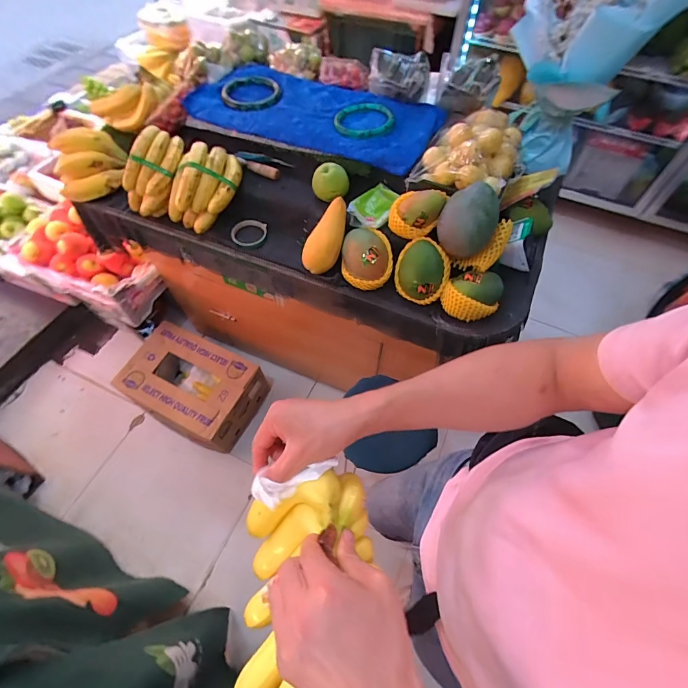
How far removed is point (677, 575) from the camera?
185 millimetres

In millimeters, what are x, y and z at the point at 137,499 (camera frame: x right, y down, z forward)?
(-804, 607, 1413)

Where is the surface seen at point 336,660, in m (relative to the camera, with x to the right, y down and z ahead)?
(-0.005, 0.205, 0.235)

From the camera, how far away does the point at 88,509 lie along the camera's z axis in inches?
55.06

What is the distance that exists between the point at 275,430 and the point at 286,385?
4.226ft

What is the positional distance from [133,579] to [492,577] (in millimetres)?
1320

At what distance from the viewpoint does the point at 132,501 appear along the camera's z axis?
4.624 ft

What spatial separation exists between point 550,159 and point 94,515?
1976 mm

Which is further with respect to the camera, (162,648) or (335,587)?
(162,648)

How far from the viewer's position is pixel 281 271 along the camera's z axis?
0.869 meters

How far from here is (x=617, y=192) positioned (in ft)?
6.495

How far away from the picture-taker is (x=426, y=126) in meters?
0.927

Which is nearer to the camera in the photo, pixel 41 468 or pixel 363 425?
pixel 363 425

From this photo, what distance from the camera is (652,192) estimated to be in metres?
1.910

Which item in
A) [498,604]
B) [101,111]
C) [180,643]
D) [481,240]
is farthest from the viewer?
[101,111]

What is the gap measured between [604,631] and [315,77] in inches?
52.60

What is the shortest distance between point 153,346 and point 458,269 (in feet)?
4.224

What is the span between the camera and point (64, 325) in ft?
5.950

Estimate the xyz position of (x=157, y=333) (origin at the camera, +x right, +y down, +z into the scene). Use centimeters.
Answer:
(-78.8, -4.2, 152.8)

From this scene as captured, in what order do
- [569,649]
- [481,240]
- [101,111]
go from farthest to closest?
1. [101,111]
2. [481,240]
3. [569,649]

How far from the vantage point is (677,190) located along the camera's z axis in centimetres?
186.4

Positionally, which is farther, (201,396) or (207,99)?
(201,396)

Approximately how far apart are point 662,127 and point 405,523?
2.230 metres
